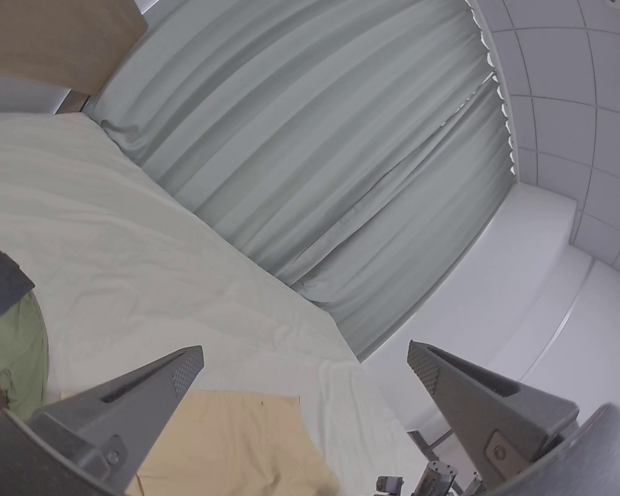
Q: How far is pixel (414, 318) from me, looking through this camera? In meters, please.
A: The distance between the lens and pixel (414, 318) is 2.031 m.
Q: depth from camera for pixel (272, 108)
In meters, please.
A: The range from the camera to pixel (272, 108) is 0.904 m.
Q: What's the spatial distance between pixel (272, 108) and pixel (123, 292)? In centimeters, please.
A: The distance separating pixel (272, 108) and pixel (123, 292) is roughly 94.9 cm.
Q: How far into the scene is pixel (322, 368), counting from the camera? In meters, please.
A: The distance from the camera to pixel (322, 368) is 0.828 m.
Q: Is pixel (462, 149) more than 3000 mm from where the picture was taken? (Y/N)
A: N
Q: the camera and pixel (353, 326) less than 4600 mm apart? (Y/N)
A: Y
